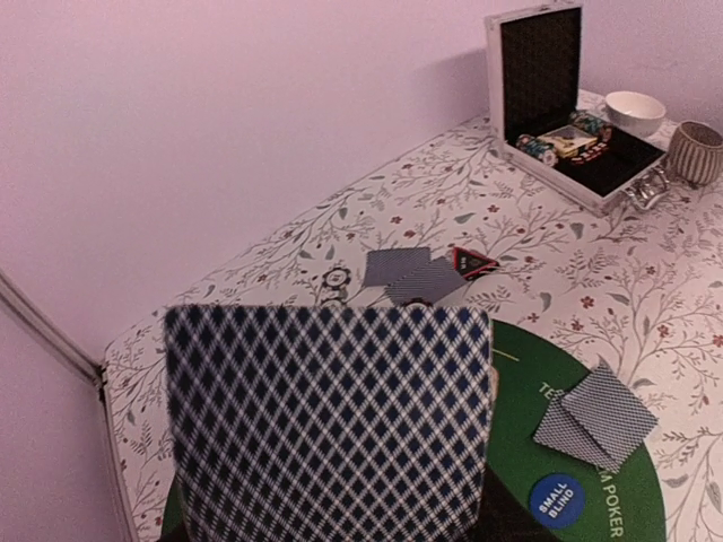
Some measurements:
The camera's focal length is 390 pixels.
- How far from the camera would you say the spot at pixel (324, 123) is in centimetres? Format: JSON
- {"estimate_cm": 57.2}
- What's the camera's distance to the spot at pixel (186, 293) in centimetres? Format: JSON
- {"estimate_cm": 57.4}
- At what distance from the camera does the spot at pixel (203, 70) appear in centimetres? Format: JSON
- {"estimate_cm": 43.4}
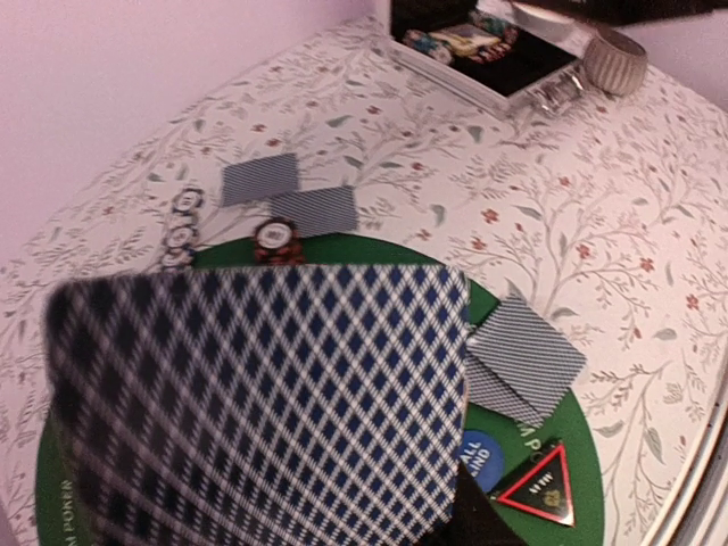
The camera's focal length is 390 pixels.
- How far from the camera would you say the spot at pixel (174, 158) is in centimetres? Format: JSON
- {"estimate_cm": 43.2}
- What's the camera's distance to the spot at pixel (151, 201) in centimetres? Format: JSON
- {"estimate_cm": 39.7}
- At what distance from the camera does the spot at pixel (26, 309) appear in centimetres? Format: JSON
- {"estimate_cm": 33.7}
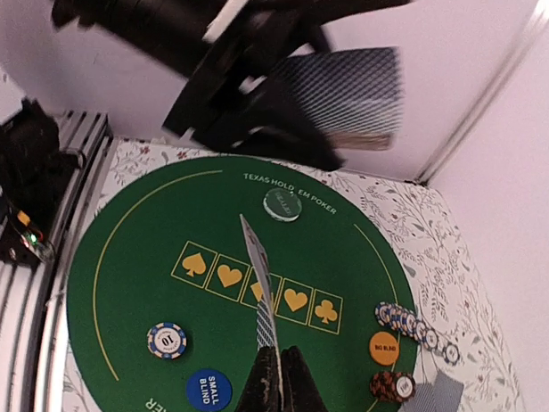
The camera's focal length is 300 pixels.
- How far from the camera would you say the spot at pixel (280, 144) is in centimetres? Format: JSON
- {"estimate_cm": 17.0}
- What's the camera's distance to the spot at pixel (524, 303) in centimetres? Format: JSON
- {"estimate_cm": 41.0}
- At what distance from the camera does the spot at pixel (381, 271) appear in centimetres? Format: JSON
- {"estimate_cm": 45.2}
